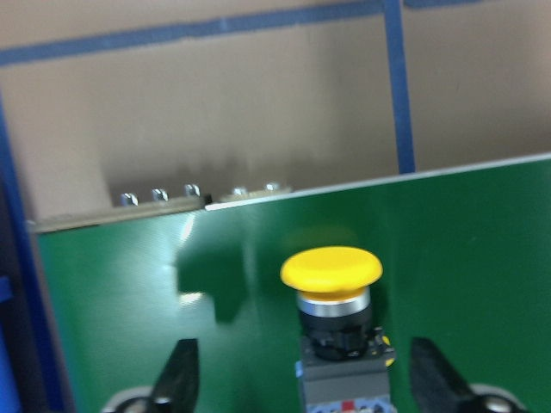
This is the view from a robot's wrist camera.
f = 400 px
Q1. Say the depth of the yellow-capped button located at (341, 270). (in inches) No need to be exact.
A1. 6

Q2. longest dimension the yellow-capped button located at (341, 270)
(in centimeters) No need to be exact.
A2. 4

